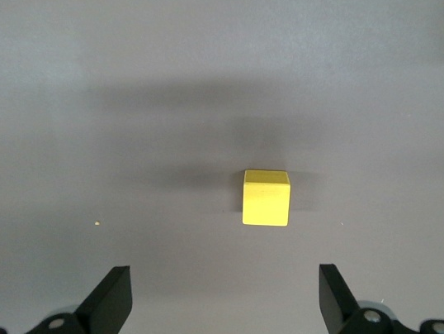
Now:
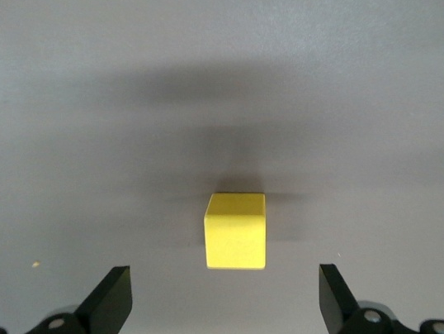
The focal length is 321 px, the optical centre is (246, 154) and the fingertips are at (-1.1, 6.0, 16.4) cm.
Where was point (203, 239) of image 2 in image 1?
[240, 201]
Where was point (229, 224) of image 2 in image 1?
[262, 190]
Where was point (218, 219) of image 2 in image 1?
[253, 185]
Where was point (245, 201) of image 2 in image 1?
[273, 174]
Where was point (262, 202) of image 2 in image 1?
[286, 176]
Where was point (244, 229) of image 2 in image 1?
[273, 194]
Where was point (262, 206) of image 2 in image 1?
[286, 178]
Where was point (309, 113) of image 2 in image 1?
[323, 112]
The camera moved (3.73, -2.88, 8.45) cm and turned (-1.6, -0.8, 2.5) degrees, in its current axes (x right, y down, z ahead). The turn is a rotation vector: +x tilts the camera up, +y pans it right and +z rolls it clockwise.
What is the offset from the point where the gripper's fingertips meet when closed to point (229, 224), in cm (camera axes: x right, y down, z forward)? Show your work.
Same point in image 1: (262, 190)
Lens distortion: small
Without the rotation = (262, 190) rotated by (1.6, 0.8, -2.5) degrees = (268, 180)
Parallax in y = 180 - 224 = -44 px
Pixels from centre = 180 - 154 = 26 px
Depth = (focal length · move down - pixels from centre · move ahead) / parallax = (321 · (-2.88) - 26 · 8.45) / (-44) = (-924.48 - 219.7) / (-44) = -1144.18 / (-44) = 26.0 cm
Right of the camera = (x - centre x) · depth / focal length = (229 - 246) · 26.0 / 321 = -1.4 cm
Down from the camera = (y - centre y) · depth / focal length = (224 - 154) · 26.0 / 321 = 5.7 cm
Offset = (right, down, depth) - fingertips = (-1.4, 5.7, 26.0) - (-1.1, 6.0, 16.4) = (-0.3, -0.3, 9.6) cm
Between the fingers? no
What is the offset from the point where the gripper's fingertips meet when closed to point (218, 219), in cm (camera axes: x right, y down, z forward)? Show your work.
Same point in image 1: (253, 185)
Lens distortion: small
Without the rotation = (253, 185) rotated by (1.6, 0.8, -2.5) degrees = (259, 176)
Parallax in y = 176 - 219 = -43 px
Pixels from centre = 176 - 154 = 22 px
Depth = (focal length · move down - pixels from centre · move ahead) / parallax = (321 · (-2.88) - 22 · 8.45) / (-43) = (-924.48 - 185.9) / (-43) = -1110.38 / (-43) = 25.8 cm
Right of the camera = (x - centre x) · depth / focal length = (218 - 246) · 25.8 / 321 = -2.3 cm
Down from the camera = (y - centre y) · depth / focal length = (219 - 154) · 25.8 / 321 = 5.2 cm
Offset = (right, down, depth) - fingertips = (-2.3, 5.2, 25.8) - (-1.1, 6.0, 16.4) = (-1.2, -0.8, 9.4) cm
Between the fingers? no
